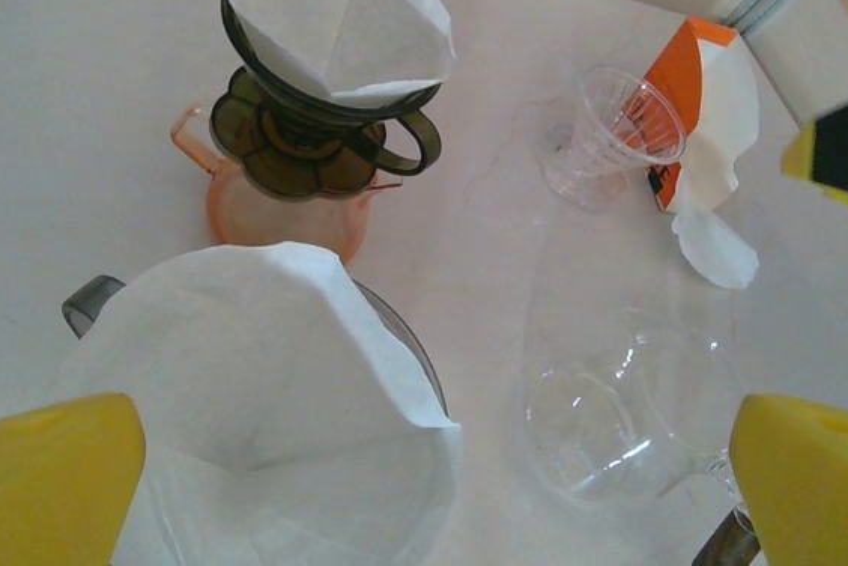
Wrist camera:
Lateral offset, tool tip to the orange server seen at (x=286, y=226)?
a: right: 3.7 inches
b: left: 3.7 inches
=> b
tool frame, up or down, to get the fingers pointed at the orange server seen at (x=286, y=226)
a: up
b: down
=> b
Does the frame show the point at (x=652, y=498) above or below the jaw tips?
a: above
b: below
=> b
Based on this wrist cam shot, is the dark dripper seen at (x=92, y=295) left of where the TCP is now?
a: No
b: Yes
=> b
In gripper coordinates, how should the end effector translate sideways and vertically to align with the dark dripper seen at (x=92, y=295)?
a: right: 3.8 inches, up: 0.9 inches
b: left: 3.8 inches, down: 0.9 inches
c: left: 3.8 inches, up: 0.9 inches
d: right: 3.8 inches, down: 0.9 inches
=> b
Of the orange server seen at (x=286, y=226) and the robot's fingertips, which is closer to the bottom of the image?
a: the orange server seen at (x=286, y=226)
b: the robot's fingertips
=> b
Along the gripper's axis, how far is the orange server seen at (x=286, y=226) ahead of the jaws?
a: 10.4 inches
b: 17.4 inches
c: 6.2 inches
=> a
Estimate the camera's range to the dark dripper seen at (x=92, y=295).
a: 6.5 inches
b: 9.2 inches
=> a
